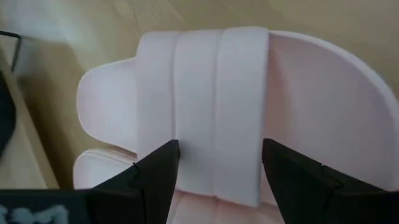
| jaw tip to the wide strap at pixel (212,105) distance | 2.3 cm. |
